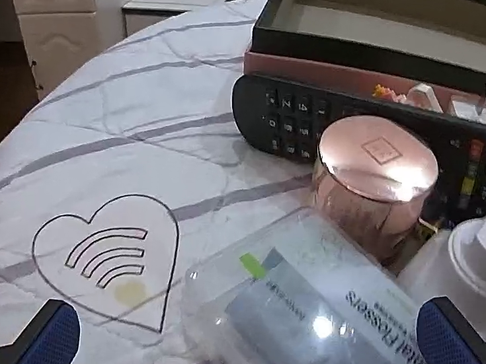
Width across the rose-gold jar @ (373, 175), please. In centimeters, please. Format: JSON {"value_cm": 4.4}
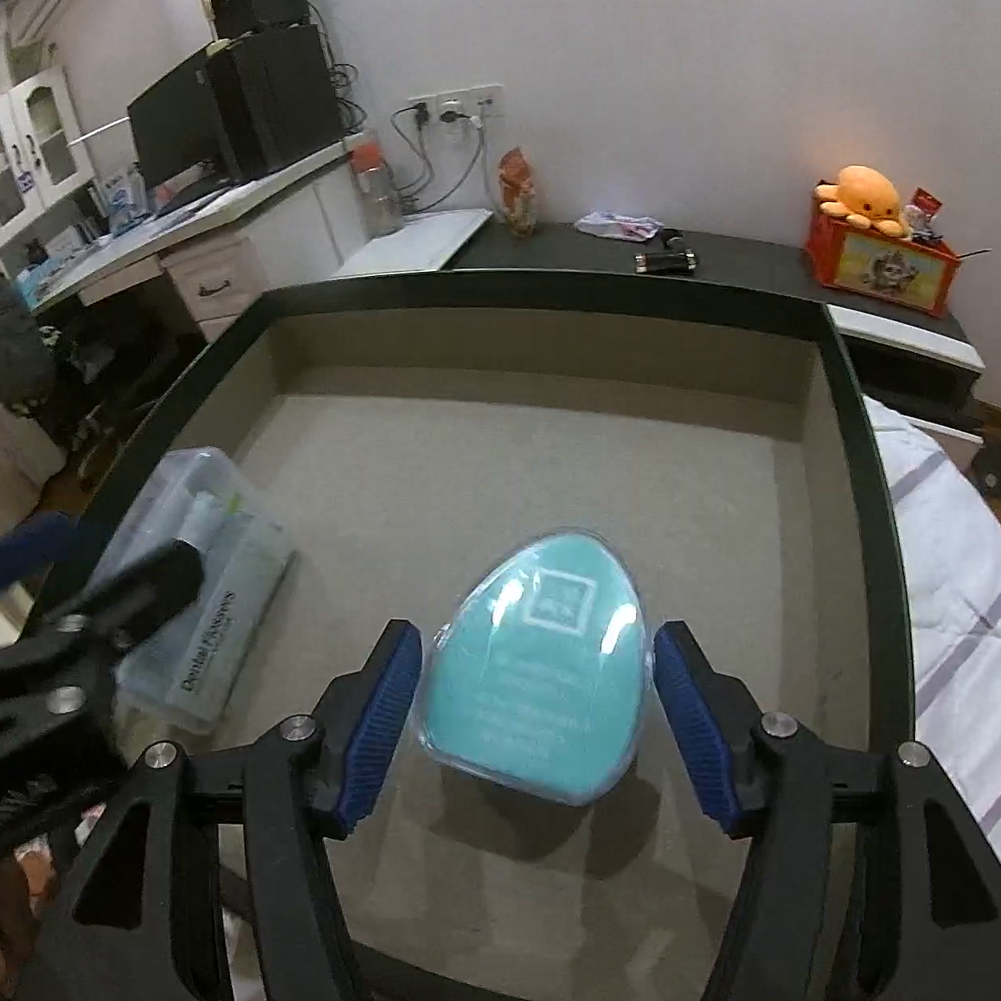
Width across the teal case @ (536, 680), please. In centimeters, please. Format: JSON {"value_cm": 5.0}
